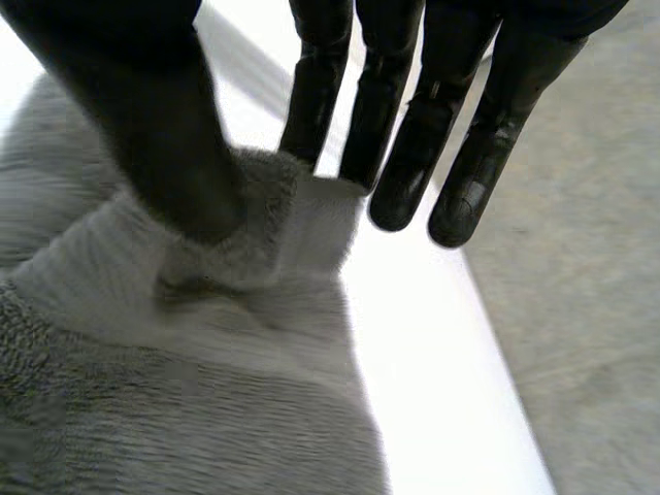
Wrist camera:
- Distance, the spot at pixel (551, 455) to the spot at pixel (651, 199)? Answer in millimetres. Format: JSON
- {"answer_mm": 366}
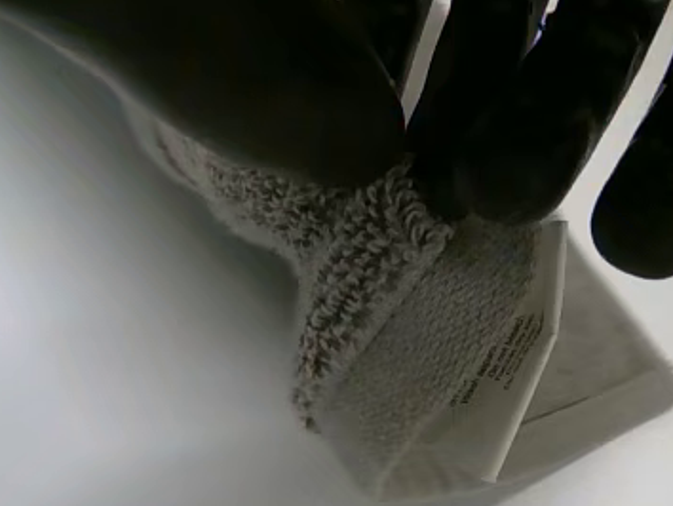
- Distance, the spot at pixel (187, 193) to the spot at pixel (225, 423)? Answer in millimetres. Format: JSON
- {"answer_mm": 104}
